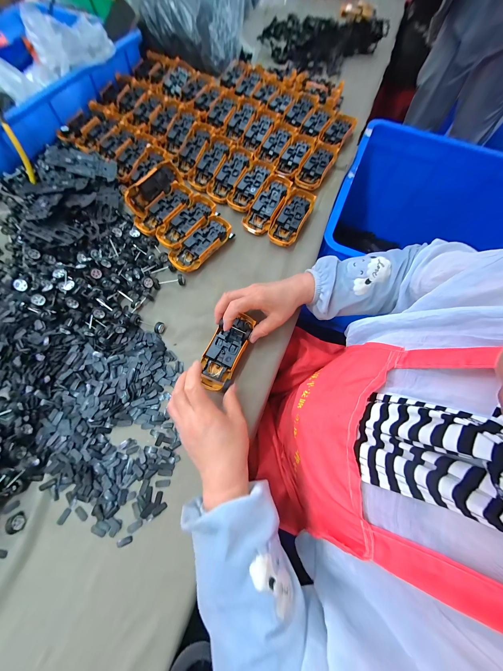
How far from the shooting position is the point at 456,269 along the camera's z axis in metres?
0.267

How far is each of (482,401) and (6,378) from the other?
583 mm

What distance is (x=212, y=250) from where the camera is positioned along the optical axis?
0.427 metres

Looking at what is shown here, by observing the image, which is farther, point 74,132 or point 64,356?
point 74,132

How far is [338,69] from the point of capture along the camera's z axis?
70.4 cm

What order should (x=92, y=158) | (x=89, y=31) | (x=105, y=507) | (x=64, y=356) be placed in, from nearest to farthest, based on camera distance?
(x=105, y=507), (x=64, y=356), (x=92, y=158), (x=89, y=31)

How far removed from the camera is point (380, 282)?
0.349m

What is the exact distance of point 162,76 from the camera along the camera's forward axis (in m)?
0.596

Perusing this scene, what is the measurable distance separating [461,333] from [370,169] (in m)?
0.736

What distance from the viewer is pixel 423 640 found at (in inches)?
5.95

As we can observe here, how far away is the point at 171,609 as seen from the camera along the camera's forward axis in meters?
0.268

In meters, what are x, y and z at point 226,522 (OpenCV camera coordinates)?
(-0.023, 0.174, 0.212)

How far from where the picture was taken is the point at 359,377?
0.260 metres

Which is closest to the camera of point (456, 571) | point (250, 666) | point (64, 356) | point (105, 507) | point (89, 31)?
point (456, 571)

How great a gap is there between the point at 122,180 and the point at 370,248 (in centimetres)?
83.9

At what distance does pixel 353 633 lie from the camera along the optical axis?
0.614 ft

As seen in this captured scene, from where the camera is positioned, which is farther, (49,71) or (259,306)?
(49,71)

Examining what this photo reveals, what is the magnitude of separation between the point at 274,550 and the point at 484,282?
33.8 cm

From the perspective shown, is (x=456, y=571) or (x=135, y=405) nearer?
(x=456, y=571)

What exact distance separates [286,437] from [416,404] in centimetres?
24.5

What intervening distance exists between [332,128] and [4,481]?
0.895m

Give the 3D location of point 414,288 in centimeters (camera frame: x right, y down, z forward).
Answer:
(23.3, -6.8, 32.6)

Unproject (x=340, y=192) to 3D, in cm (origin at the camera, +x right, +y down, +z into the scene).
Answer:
(20.7, -33.0, 52.7)
